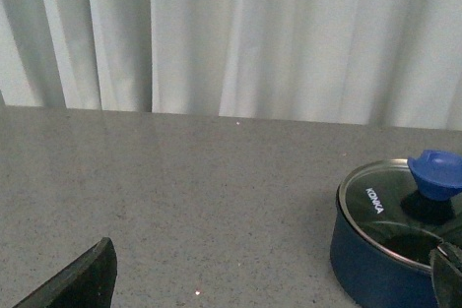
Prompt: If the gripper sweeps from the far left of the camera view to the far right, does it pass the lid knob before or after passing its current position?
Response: After

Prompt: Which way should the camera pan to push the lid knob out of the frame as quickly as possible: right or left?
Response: Left

